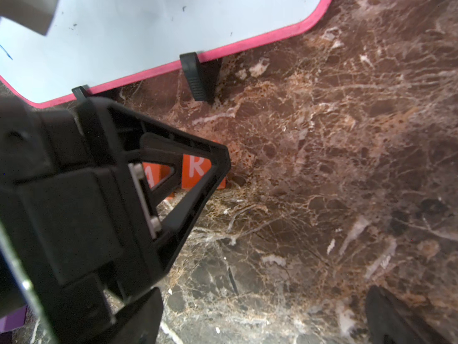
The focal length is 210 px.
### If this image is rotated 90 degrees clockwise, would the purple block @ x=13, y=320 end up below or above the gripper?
above

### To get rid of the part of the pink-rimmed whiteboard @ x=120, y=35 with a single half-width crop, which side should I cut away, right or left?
left

